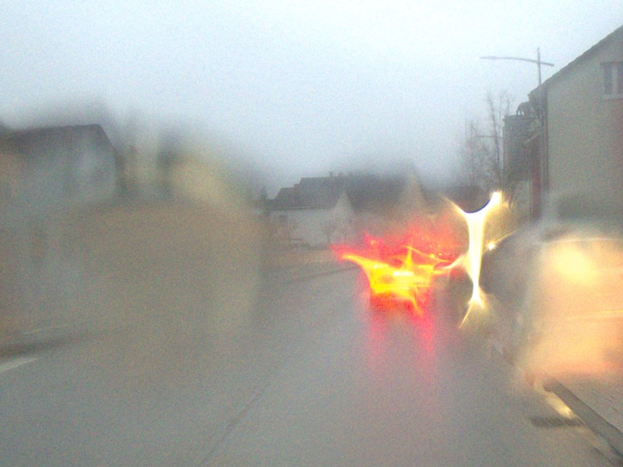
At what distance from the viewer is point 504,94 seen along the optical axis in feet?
81.6

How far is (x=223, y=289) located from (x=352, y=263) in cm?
540

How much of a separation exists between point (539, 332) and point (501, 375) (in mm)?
2525

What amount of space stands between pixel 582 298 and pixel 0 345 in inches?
330

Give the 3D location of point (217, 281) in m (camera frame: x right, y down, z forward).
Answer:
(-2.74, 1.34, 26.08)

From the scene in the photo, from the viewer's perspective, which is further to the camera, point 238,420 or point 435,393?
point 435,393

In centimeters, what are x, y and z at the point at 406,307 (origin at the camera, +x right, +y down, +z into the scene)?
(245, 180, 2247)

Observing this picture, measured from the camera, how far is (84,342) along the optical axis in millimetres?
13571

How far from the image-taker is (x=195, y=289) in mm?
23657

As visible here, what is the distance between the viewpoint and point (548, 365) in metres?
12.6

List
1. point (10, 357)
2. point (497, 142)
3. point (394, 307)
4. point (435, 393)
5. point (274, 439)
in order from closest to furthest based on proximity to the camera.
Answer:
point (274, 439) < point (435, 393) < point (10, 357) < point (394, 307) < point (497, 142)

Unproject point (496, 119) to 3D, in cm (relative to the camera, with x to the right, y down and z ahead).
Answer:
(529, -311, 2482)

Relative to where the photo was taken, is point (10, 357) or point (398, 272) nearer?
point (10, 357)

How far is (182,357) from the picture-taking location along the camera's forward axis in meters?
11.7

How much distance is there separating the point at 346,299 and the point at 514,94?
24.8ft

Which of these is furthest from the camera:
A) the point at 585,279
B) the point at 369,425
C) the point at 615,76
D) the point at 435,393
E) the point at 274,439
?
the point at 615,76

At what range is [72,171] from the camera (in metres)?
65.5

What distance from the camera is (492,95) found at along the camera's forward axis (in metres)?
24.9

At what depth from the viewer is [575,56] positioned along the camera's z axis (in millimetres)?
32607

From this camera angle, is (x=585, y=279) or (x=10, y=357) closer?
(x=10, y=357)

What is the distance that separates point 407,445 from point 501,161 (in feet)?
61.6

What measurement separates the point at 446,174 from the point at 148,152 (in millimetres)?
22189

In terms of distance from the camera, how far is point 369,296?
2261 cm
